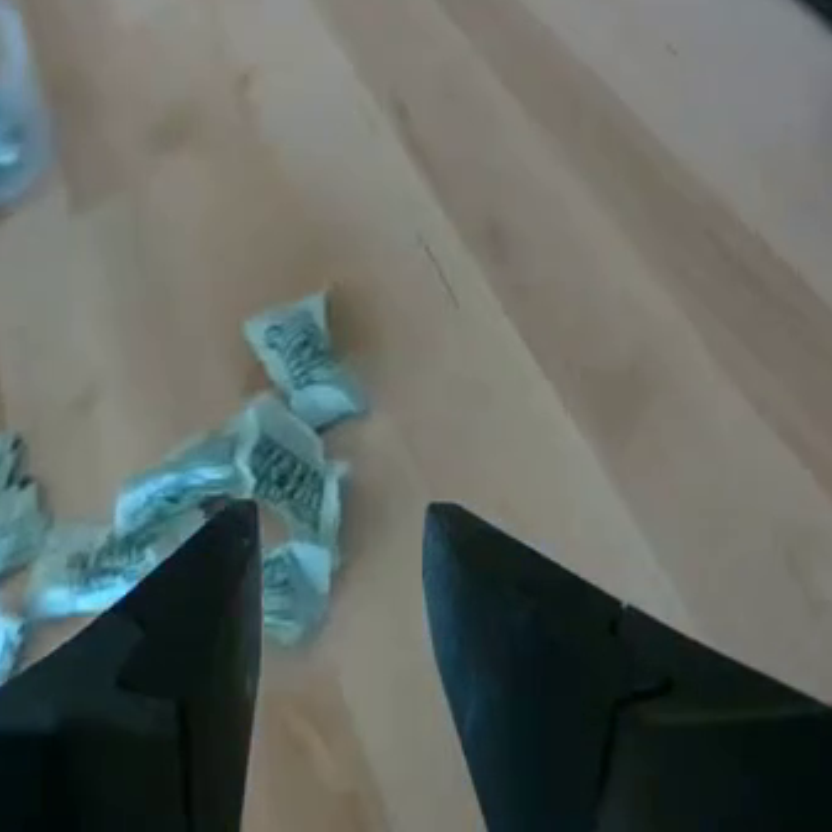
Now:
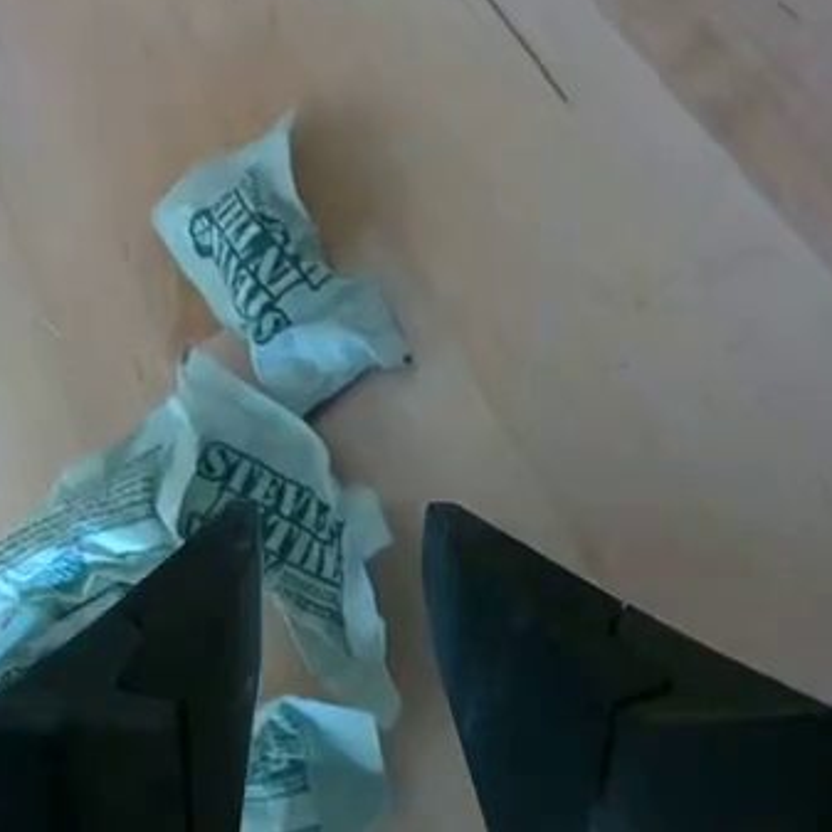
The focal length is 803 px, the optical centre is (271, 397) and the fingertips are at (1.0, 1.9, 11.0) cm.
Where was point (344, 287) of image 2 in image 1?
[341, 371]
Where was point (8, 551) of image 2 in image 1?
[142, 478]
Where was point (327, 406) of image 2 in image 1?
[326, 426]
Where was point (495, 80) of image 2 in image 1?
[428, 291]
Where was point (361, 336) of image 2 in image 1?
[346, 396]
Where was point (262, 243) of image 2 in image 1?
[305, 344]
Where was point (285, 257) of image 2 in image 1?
[316, 352]
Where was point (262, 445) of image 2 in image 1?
[289, 440]
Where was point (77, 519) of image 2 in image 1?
[189, 461]
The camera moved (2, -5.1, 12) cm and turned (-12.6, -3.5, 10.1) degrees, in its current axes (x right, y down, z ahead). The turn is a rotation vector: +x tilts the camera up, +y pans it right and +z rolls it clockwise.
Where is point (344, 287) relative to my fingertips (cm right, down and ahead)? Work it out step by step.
Same point in image 1: (341, 371)
Lens distortion: small
Without the rotation = (341, 371) rotated by (12.6, 3.5, -10.1) degrees = (372, 173)
Shift in y = 173 - 287 = -114 px
Pixels from centre = 173 - 397 = -224 px
Depth = (focal length · move down - pixels from centre · move ahead) / shift = (803 · (-5.1) - (-224) · 12) / (-114) = (-4095.3 - (-2688)) / (-114) = -1407.3 / (-114) = 12.3 cm
Right of the camera = (x - centre x) · depth / focal length = (344 - 271) · 12.3 / 803 = 1.1 cm
Down from the camera = (y - centre y) · depth / focal length = (287 - 397) · 12.3 / 803 = -1.7 cm
Offset = (right, down, depth) - fingertips = (1.1, -1.7, 12.3) - (1.0, 1.9, 11.0) = (0.1, -3.6, 1.3) cm
If I closed now, would that point be between the fingertips? no
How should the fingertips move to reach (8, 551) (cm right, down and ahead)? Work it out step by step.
Same point in image 1: (142, 478)
Lens distortion: small
Without the rotation = (142, 478) rotated by (12.6, 3.5, -10.1) degrees = (192, 319)
Shift in y = 319 - 551 = -232 px
Pixels from centre = 319 - 397 = -78 px
Depth = (focal length · move down - pixels from centre · move ahead) / shift = (803 · (-5.1) - (-78) · 12) / (-232) = (-4095.3 - (-936)) / (-232) = -3159.3 / (-232) = 13.6 cm
Right of the camera = (x - centre x) · depth / focal length = (8 - 271) · 13.6 / 803 = -4.5 cm
Down from the camera = (y - centre y) · depth / focal length = (551 - 397) · 13.6 / 803 = 2.6 cm
Offset = (right, down, depth) - fingertips = (-4.5, 2.6, 13.6) - (1.0, 1.9, 11.0) = (-5.5, 0.7, 2.6) cm
If I closed now, would that point be between the fingertips? no
